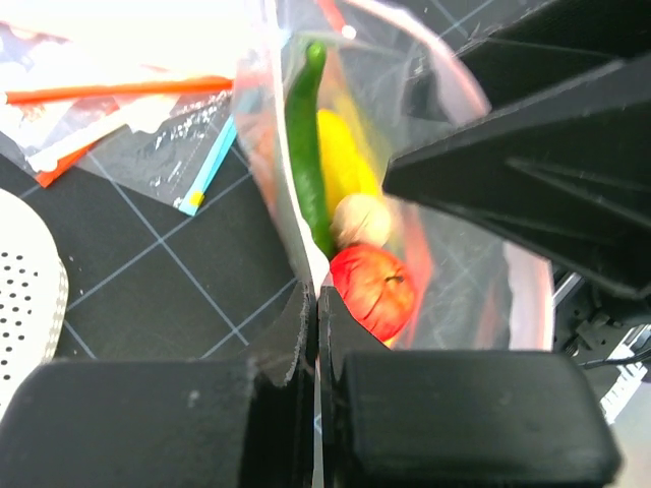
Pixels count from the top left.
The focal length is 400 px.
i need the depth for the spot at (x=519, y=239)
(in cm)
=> 11.7 centimeters
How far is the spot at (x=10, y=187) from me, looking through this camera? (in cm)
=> 35.2 centimeters
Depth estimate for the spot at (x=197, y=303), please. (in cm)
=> 35.9 centimeters
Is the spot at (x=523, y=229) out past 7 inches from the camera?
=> nope
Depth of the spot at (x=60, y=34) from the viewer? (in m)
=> 0.381 meters
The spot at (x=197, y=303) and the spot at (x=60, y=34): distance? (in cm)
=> 29.3 centimeters
